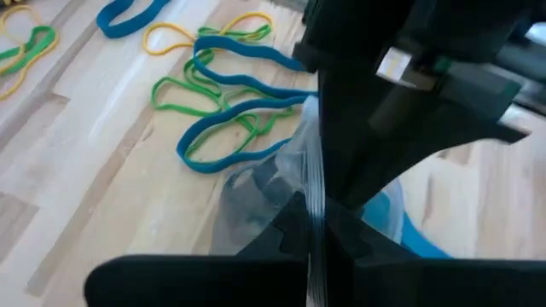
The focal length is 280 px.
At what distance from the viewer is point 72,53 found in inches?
11.75

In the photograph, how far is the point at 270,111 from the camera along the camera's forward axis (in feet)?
0.891

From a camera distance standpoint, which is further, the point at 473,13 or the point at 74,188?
the point at 74,188

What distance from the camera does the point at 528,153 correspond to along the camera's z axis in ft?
0.843

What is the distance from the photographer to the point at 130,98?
0.276 metres

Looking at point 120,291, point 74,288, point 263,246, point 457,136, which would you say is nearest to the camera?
point 120,291

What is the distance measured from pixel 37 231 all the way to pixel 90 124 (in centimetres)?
10.2

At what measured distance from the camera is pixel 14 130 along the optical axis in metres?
0.260

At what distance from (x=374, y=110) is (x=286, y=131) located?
175 mm

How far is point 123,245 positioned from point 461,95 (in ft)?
0.799

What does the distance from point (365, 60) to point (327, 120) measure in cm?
2.3

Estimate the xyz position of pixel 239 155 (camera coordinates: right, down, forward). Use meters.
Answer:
(-0.033, 0.000, 0.249)

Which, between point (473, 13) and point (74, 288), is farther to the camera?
point (74, 288)

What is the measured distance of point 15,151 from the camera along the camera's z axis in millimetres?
252

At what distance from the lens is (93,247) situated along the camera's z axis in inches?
8.66

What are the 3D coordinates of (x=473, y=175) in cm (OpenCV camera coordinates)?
(18.0, 1.8, 24.8)

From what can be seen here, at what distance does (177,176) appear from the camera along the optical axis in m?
0.245

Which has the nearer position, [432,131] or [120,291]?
[120,291]

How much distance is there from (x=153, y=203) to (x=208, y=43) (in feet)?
0.581

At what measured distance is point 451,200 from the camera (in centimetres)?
23.8

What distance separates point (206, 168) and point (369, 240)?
19.7 cm

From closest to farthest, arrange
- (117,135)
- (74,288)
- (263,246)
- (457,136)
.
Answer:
1. (263,246)
2. (457,136)
3. (74,288)
4. (117,135)

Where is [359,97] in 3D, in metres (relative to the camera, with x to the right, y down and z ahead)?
(0.027, -0.019, 0.089)
